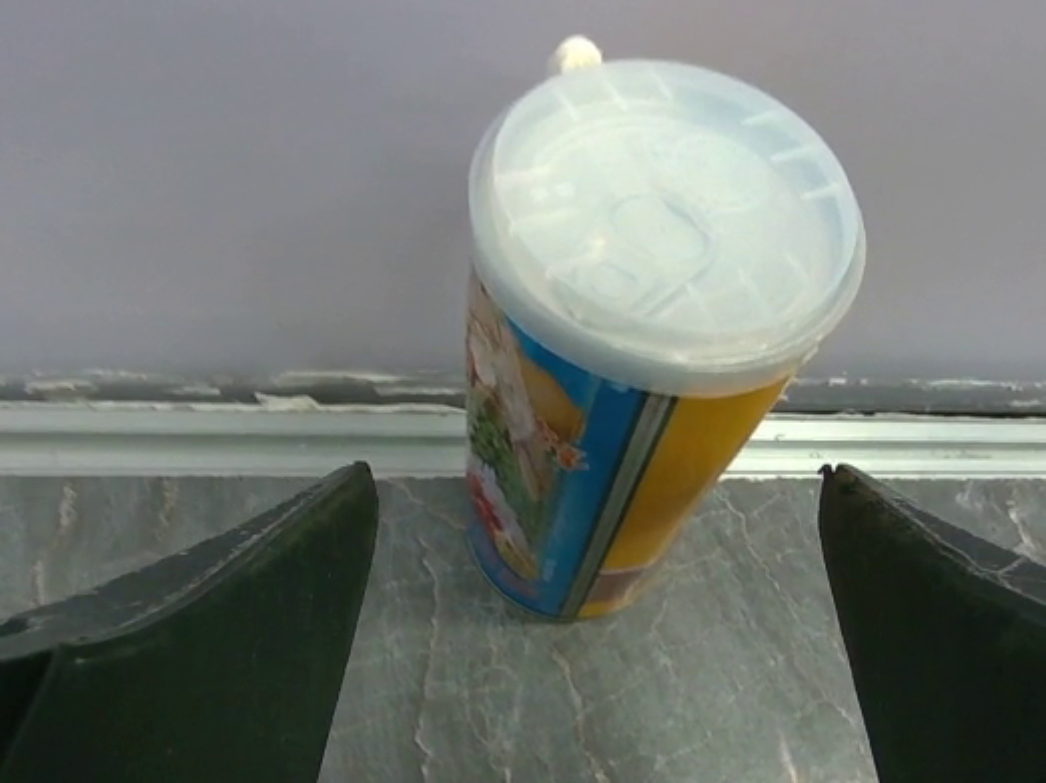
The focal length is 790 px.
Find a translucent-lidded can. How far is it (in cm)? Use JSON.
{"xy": [670, 223], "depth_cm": 12.2}
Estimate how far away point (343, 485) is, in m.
0.132
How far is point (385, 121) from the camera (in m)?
0.204
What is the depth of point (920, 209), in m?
0.259
